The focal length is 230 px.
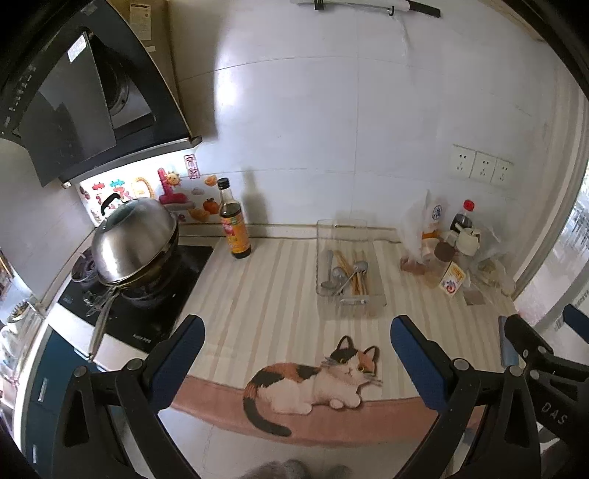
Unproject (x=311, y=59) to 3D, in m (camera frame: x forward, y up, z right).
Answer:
(0.360, 0.414, 0.031)

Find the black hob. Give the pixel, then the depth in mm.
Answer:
(147, 295), 493 mm

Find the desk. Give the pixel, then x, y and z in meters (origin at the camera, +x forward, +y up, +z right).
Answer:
(265,306), at (0.528, -0.136, -0.076)

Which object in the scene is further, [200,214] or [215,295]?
[200,214]

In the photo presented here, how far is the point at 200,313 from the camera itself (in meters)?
0.516

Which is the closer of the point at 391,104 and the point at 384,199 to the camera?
the point at 391,104

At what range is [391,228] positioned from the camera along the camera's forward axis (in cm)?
65.0

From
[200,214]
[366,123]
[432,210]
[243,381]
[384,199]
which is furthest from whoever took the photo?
[200,214]

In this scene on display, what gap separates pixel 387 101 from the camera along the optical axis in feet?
1.329

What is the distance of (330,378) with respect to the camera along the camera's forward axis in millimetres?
390

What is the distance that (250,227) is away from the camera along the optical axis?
70.9 cm

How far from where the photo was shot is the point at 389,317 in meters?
0.482

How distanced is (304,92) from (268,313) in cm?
52.0

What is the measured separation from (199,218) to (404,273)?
2.199 feet

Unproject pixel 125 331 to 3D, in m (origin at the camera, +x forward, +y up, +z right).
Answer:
(0.458, -0.225, -0.471)

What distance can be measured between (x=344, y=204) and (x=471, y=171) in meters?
0.395

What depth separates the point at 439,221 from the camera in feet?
1.788

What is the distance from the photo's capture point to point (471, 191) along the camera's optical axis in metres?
0.506

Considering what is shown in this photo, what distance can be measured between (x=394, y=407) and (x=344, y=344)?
0.585 feet
